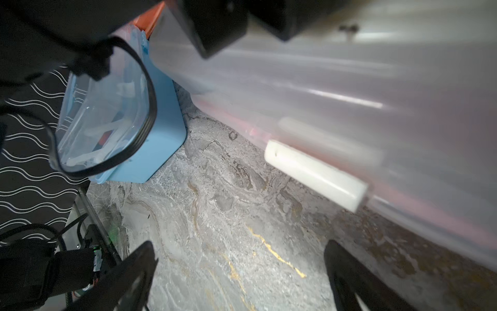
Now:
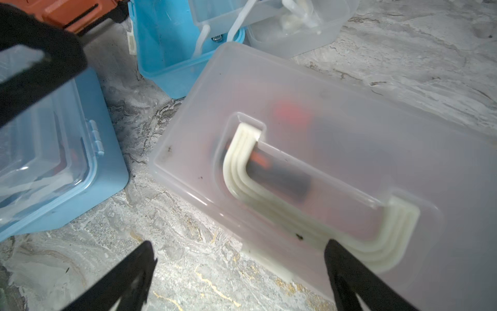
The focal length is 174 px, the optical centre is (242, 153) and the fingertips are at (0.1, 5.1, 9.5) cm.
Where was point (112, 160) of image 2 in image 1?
[170, 114]
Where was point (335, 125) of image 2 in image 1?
out of view
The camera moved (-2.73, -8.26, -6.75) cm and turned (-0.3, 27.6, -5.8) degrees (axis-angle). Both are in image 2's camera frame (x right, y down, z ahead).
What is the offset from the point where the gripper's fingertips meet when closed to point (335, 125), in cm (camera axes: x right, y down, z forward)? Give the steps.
Same point in image 1: out of view, so can't triangulate
Depth by eye ≈ 13.3 cm
Right of the camera = (x - centre x) * depth / focal length = (335 - 242) * 13.3 / 174 = 7.1 cm
Down from the camera = (y - centre y) * depth / focal length = (125 - 153) * 13.3 / 174 = -2.1 cm
Offset = (right, down, depth) - fingertips = (7.1, -2.1, 13.3) - (0.1, 5.1, 9.5) = (7.0, -7.2, 3.8) cm
Would closing now pinch that exact spot? no
